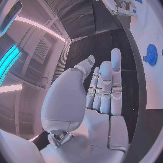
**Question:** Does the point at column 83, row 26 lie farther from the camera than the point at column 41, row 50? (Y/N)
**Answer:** N

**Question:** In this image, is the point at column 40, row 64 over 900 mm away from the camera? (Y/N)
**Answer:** Y

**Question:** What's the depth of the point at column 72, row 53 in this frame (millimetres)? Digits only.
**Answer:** 1158

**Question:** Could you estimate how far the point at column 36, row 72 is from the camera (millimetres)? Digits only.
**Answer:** 1338

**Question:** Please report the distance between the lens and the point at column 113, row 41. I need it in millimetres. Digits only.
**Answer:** 739

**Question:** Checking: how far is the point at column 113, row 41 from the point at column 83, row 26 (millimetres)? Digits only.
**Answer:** 713

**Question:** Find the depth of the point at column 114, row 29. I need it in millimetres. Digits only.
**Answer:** 776

